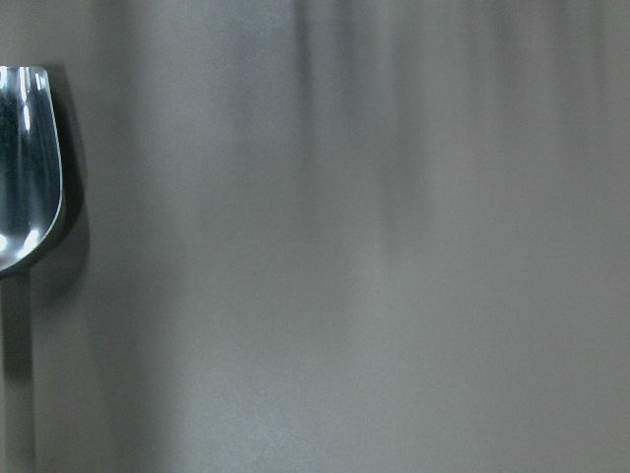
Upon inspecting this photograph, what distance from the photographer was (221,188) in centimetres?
32.5

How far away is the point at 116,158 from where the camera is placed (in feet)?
1.044

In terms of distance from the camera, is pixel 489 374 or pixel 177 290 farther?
pixel 489 374

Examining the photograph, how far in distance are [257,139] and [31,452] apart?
265 mm

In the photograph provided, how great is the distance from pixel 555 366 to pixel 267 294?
0.227m

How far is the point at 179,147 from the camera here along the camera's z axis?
0.323 m

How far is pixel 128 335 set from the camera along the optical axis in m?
0.317

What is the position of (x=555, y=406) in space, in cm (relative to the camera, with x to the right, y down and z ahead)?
(18.3, 13.1, 34.8)

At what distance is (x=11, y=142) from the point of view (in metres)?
0.295

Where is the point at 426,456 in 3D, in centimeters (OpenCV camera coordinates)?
(8.2, 16.4, 33.6)

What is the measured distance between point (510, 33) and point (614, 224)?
16.9 centimetres

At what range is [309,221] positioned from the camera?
331mm

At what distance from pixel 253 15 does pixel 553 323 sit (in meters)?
0.322

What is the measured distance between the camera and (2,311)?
30.8cm

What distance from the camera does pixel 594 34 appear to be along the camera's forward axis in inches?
14.06

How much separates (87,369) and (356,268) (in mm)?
201

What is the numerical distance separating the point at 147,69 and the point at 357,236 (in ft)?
0.627

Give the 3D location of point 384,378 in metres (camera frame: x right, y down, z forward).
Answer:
(0.050, 0.106, 0.334)

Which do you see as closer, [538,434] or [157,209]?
[157,209]

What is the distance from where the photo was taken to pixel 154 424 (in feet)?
1.039
